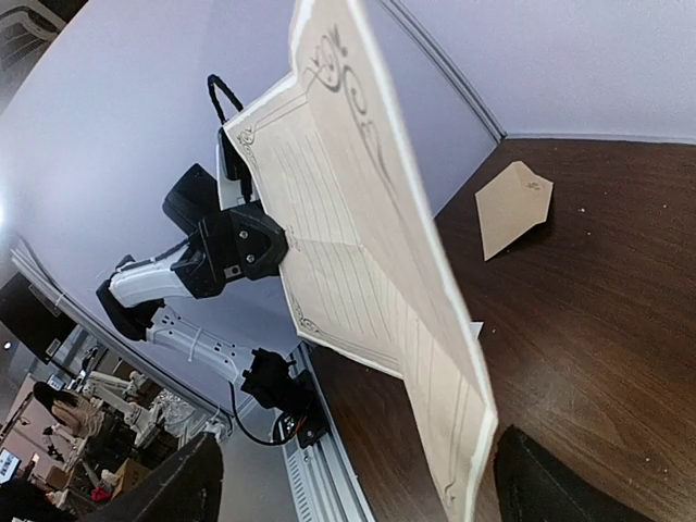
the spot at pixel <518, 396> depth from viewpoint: 387 mm
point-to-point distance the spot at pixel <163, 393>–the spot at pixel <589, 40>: 1403 mm
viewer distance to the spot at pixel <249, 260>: 303 mm
